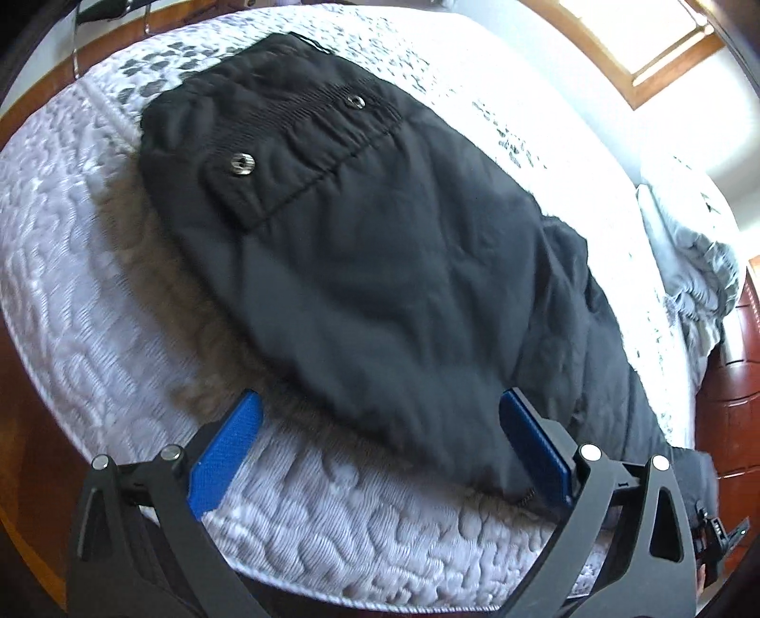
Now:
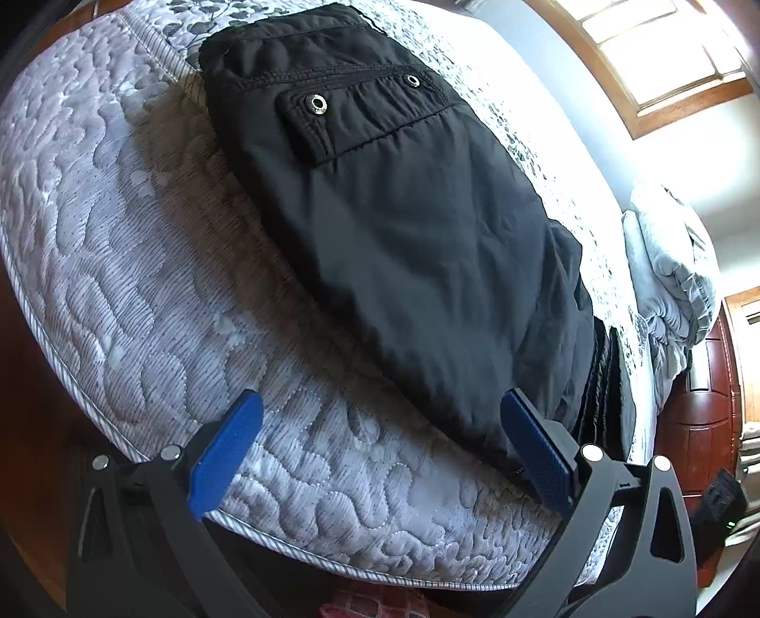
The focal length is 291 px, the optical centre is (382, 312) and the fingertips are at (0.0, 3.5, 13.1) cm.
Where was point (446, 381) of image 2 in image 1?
[416, 433]
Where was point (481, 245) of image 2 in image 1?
[454, 272]
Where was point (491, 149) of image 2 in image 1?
[460, 155]
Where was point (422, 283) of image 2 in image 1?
[381, 332]
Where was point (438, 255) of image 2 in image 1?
[398, 298]
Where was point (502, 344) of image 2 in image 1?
[488, 376]
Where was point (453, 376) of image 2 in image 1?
[424, 426]
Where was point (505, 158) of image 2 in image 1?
[479, 161]
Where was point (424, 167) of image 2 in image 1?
[373, 201]
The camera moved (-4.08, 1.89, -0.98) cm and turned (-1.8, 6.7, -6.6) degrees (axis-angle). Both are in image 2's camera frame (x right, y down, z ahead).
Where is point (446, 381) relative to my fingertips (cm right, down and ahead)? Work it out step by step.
Match in image 1: (416, 433)
Lens distortion: small
With the camera's turn undone = (416, 433) rotated by (1.8, -6.7, 6.6) degrees = (368, 423)
Shift in x = 368 - 446 = -78 px
Pixels from centre = 368 - 382 = -14 px
Depth = (focal length × move right - pixels from centre × move ahead) / shift = (291 × (-4.08) - (-14) × (-0.98)) / (-78) = (-1187.28 - 13.72) / (-78) = -1201 / (-78) = 15.4 cm
Right of the camera = (x - centre x) × depth / focal length = (446 - 382) × 15.4 / 291 = 3.4 cm
Down from the camera = (y - centre y) × depth / focal length = (381 - 312) × 15.4 / 291 = 3.7 cm
From the fingertips = (right, down, depth) - fingertips = (3.4, 3.7, 15.4) - (0.0, 3.5, 13.1) = (3.4, 0.2, 2.3) cm
Between the fingers? no
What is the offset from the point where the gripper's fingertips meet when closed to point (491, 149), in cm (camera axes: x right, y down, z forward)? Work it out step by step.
Match in image 1: (460, 155)
Lens distortion: too large to triangulate
Depth by eye ≈ 19.9 cm
Right of the camera ≈ 8.9 cm
Down from the camera ≈ -13.4 cm
From the fingertips = (right, down, depth) - fingertips = (8.9, -13.4, 19.9) - (0.0, 3.5, 13.1) = (8.9, -16.9, 6.8) cm
Between the fingers? no
